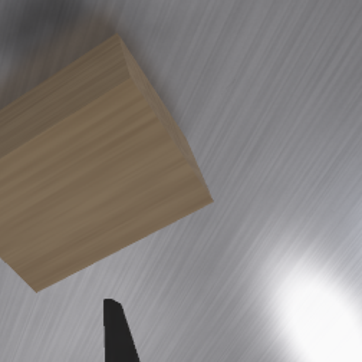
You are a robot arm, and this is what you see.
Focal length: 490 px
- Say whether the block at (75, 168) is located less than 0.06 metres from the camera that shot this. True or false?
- False
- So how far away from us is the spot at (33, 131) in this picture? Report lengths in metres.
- Around 0.119 metres
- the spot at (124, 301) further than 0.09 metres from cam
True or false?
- True
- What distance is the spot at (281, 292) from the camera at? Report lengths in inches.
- Around 8.6 inches
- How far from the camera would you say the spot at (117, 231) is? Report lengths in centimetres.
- Around 13.8 centimetres
